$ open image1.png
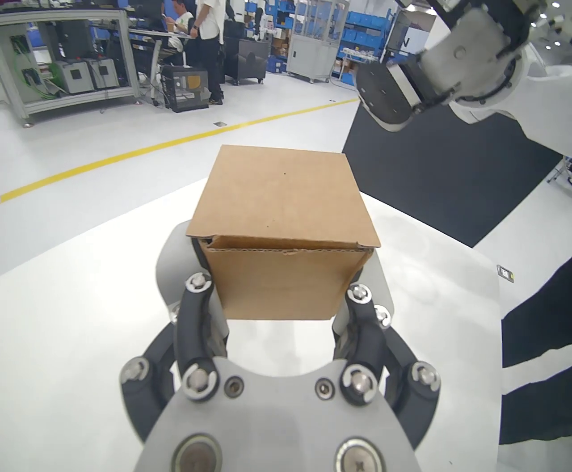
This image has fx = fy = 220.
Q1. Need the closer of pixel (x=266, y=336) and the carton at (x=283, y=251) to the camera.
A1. Should be the carton at (x=283, y=251).

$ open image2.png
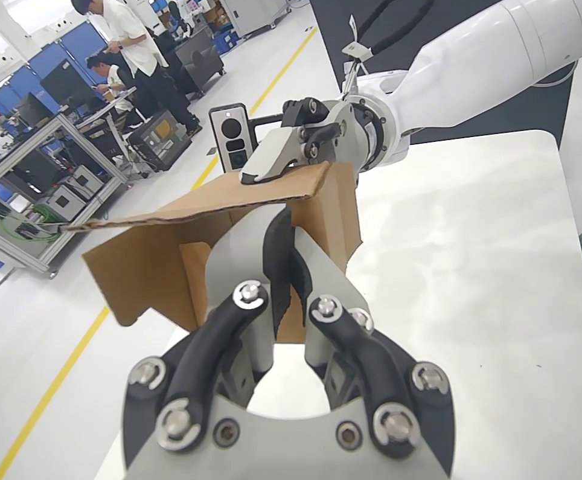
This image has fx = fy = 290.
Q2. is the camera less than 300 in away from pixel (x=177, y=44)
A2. Yep

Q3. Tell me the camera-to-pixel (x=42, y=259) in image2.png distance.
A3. Roughly 93.4 in from the viewpoint.

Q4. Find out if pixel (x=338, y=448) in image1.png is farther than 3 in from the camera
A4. Nope

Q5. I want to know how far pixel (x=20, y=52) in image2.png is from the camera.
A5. About 190.3 in from the camera.

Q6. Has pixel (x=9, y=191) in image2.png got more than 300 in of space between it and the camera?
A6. Nope

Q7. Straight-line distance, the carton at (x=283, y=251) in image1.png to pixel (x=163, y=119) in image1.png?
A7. roughly 110.0 in

